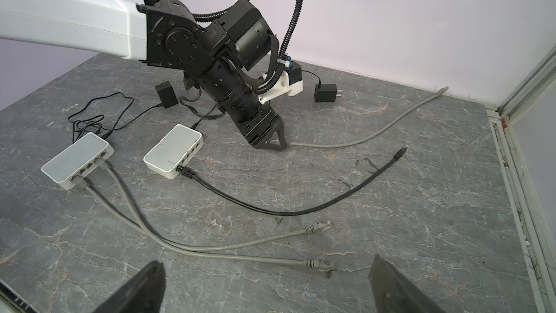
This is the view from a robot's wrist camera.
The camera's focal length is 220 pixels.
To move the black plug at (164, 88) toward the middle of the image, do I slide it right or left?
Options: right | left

right

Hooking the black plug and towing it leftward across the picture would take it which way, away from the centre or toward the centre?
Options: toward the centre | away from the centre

away from the centre

